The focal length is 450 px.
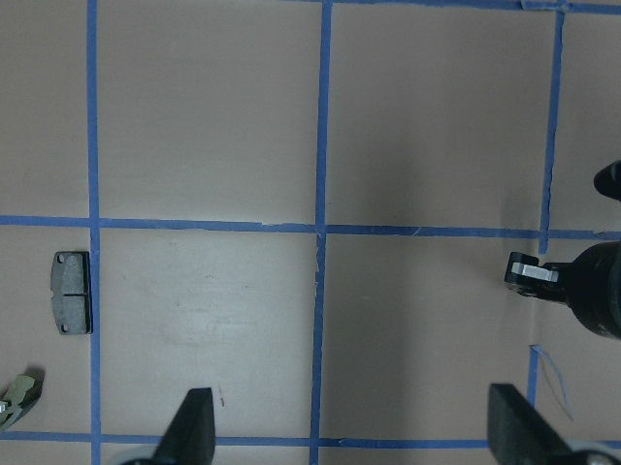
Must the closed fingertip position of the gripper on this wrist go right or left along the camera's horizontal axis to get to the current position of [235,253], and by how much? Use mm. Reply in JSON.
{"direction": "left", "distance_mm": 96}

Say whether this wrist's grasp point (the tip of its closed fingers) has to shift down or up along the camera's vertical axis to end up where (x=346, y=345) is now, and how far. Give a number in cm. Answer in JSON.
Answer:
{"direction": "down", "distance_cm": 6.4}

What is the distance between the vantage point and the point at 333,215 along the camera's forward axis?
48.1 centimetres

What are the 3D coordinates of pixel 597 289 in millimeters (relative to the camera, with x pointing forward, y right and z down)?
(311, 197, 38)

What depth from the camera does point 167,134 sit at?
1.543 ft

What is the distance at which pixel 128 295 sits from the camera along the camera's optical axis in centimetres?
48.3

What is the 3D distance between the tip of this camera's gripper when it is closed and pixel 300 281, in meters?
0.327

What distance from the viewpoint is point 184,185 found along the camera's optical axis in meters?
0.475

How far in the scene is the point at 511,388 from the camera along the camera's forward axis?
0.457 ft

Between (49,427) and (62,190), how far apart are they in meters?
0.261

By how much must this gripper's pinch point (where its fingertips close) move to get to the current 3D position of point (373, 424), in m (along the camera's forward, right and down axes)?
(0.341, 0.054, 0.155)

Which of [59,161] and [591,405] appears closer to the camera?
[59,161]

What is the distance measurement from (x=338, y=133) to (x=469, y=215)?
0.545 feet

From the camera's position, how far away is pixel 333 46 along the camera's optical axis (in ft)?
1.531

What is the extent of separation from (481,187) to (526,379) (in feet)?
0.723

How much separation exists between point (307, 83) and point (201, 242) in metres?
0.201

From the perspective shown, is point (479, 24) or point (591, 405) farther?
point (591, 405)

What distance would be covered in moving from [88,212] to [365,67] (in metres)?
0.328

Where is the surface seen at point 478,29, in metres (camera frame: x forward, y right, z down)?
(0.468, 0.173, -0.214)

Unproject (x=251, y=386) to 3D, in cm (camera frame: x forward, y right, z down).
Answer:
(49.4, -6.7, 16.7)

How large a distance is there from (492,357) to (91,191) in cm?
46.9

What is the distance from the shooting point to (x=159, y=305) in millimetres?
484

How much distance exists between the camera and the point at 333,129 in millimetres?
474

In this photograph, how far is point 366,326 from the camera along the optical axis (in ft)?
1.613
